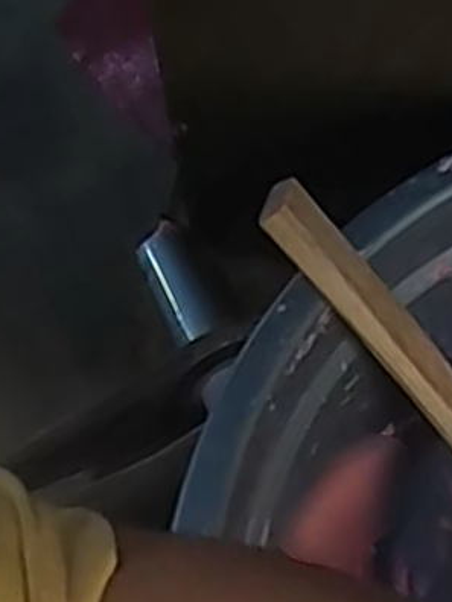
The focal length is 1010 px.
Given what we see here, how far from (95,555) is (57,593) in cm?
1.1

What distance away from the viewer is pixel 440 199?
385 mm

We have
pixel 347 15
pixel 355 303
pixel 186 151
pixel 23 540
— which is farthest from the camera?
pixel 186 151

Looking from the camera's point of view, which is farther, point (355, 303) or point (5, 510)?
point (355, 303)

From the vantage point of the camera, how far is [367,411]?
0.437 metres

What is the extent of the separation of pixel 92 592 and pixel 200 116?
0.294m

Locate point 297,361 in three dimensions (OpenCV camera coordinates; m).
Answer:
(0.025, 0.021, 0.361)

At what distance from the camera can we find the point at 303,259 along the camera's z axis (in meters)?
0.338

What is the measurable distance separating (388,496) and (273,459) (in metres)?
0.148

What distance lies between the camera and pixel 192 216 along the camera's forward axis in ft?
1.845

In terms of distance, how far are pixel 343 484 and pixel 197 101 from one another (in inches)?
7.57

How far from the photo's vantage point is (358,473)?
0.488 m

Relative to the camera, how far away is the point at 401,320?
1.191ft

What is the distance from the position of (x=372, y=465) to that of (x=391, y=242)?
0.148 meters

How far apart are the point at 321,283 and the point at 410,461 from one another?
0.181 meters

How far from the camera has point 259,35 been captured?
0.408m

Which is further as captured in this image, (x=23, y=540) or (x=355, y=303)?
(x=355, y=303)

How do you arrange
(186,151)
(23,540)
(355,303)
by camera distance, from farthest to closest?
(186,151) > (355,303) > (23,540)

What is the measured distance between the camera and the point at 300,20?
394mm

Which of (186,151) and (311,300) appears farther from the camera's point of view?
(186,151)

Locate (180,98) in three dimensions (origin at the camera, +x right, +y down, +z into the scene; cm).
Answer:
(-2.1, -9.3, 45.6)

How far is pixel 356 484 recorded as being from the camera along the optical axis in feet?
1.608

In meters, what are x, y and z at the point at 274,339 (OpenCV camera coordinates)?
(0.017, 0.013, 0.356)
